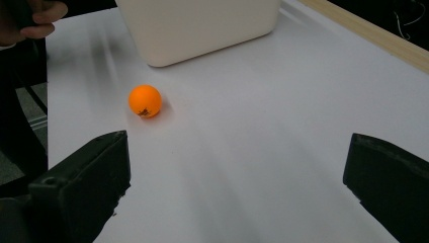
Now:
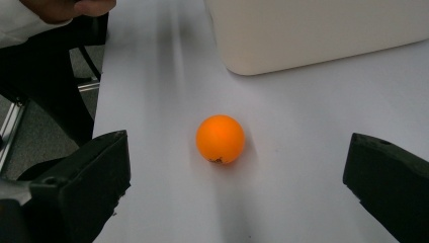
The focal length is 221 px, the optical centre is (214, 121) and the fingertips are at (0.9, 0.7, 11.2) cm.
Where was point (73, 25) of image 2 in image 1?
[16, 50]
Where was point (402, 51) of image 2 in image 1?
[260, 40]
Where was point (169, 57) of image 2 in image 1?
[103, 65]
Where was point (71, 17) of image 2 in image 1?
[15, 42]
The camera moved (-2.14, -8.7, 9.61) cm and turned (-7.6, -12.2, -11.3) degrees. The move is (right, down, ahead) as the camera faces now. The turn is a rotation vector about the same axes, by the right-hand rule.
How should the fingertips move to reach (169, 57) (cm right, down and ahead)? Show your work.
Match in image 1: (103, 65)
Lens distortion: small
Corrected for the turn = (103, 65) rotated by (7.6, 12.2, 11.3) degrees = (168, 22)
Disparity in y = 22 - 57 = -35 px
Pixels from centre = 22 - 121 = -99 px
Depth = (focal length * move down - pixels from centre * move ahead) / disparity = (221 * (-8.7) - (-99) * 9.61) / (-35) = (-1922.7 - (-951.39)) / (-35) = -971.31 / (-35) = 27.8 cm
Right of the camera = (x - centre x) * depth / focal length = (169 - 214) * 27.8 / 221 = -5.7 cm
Down from the camera = (y - centre y) * depth / focal length = (57 - 121) * 27.8 / 221 = -8.1 cm
Offset = (right, down, depth) - fingertips = (-5.7, -8.1, 27.8) - (0.9, 0.7, 11.2) = (-6.6, -8.8, 16.6) cm
Would the fingertips close on that exact spot? no
